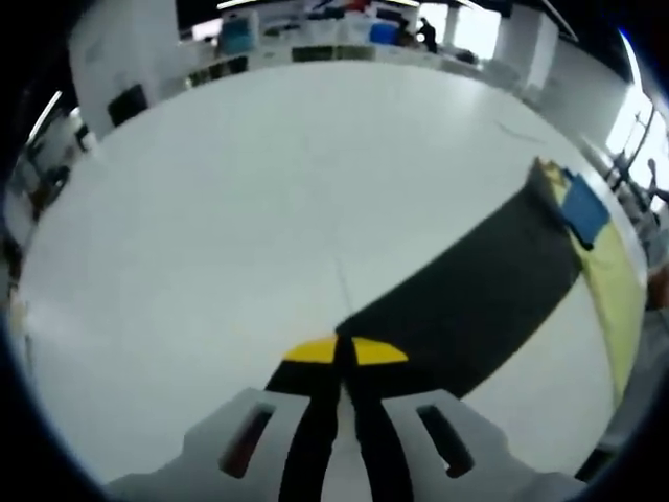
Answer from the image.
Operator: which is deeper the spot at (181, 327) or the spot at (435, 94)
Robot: The spot at (435, 94)
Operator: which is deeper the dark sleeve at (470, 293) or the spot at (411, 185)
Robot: The spot at (411, 185)
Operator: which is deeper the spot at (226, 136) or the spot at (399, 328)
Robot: The spot at (226, 136)
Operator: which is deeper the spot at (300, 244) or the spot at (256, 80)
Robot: The spot at (256, 80)
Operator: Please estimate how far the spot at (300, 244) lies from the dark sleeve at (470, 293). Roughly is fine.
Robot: 130 mm
